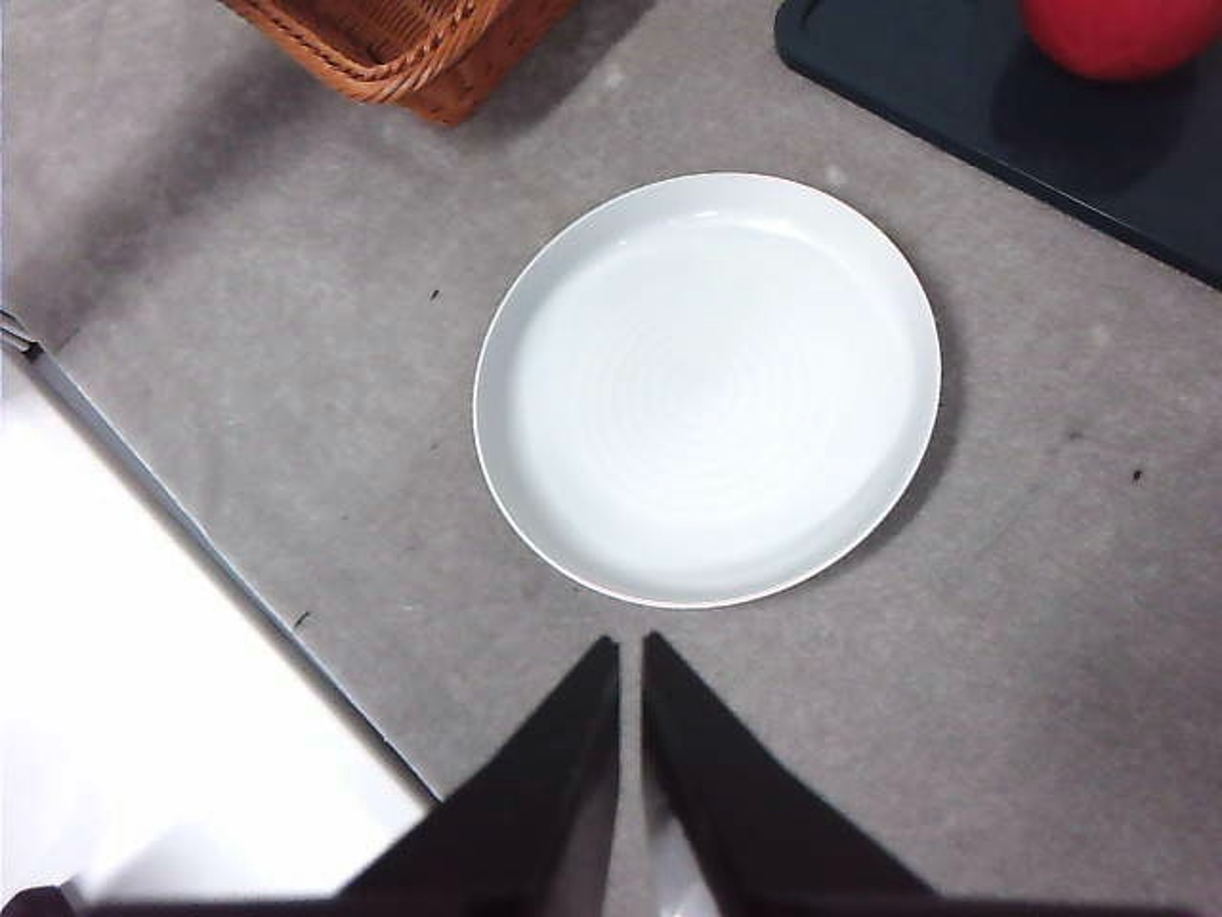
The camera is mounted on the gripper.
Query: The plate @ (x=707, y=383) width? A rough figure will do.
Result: 0.19 m
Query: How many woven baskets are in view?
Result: There is one woven basket, partly visible at the top of the photo.
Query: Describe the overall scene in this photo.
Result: A shallow white dish sits on a mottled grey surface, with the dark tips of a gripper just below it. Part of a brown woven basket is at the top, and a red object rests on a dark board or tray at the upper right. A bright white area with a metallic-looking edge fills the lower left.
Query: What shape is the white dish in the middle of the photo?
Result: The white dish is round.
